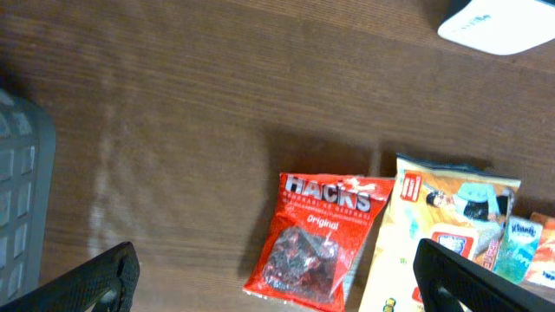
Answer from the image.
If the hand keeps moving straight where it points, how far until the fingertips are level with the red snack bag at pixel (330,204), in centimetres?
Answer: 15.9 centimetres
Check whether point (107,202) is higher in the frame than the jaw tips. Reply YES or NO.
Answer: YES
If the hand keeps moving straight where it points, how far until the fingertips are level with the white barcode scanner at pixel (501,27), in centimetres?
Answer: 20.4 centimetres
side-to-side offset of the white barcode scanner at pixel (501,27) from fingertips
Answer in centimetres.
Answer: right: 19.9 centimetres
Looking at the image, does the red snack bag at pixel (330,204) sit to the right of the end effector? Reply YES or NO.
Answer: YES
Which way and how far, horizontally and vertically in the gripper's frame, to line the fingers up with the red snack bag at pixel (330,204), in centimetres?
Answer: right: 5.2 centimetres, then down: 9.3 centimetres
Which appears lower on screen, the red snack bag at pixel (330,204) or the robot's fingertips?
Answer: the robot's fingertips
